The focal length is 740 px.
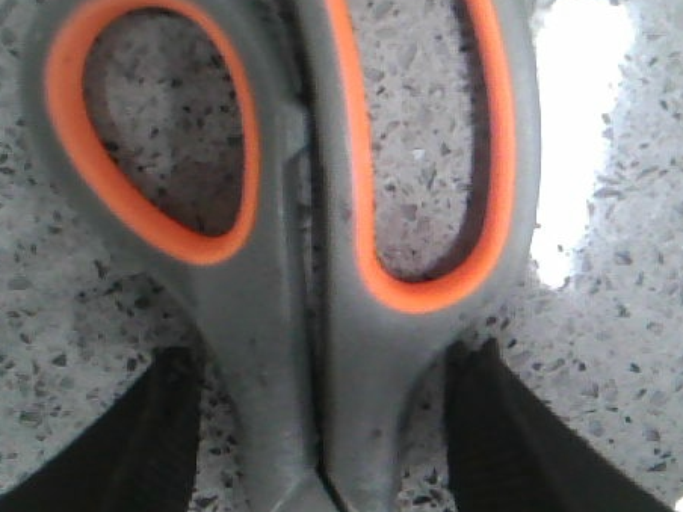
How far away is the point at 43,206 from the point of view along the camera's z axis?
125 mm

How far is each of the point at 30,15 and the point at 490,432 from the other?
0.309ft

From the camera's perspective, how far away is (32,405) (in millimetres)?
132

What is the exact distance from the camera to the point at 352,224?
113mm

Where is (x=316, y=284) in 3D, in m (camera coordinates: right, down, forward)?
(-0.004, 0.005, 0.119)

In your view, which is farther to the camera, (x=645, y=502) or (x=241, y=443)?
(x=241, y=443)

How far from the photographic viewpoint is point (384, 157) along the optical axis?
121 mm

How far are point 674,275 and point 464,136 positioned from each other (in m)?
0.04

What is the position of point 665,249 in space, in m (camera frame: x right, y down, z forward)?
(0.052, -0.001, 0.121)

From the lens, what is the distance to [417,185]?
0.399 ft

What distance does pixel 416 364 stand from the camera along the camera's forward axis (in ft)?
0.38

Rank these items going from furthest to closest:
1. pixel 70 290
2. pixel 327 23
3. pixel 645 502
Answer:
pixel 70 290 > pixel 327 23 > pixel 645 502

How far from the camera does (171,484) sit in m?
0.10

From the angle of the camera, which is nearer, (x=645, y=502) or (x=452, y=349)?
(x=645, y=502)

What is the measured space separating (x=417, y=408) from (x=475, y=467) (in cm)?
2.5

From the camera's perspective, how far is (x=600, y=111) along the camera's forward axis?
11.7 cm

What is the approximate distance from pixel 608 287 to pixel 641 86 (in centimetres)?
3.2

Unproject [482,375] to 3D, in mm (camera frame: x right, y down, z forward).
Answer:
(20, 17, 107)

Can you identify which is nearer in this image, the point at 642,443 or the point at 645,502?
the point at 645,502

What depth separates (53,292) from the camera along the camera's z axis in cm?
12.8

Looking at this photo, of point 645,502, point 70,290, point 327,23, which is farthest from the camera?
point 70,290

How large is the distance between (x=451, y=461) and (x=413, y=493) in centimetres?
1.7

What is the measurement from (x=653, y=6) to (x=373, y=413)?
76 mm
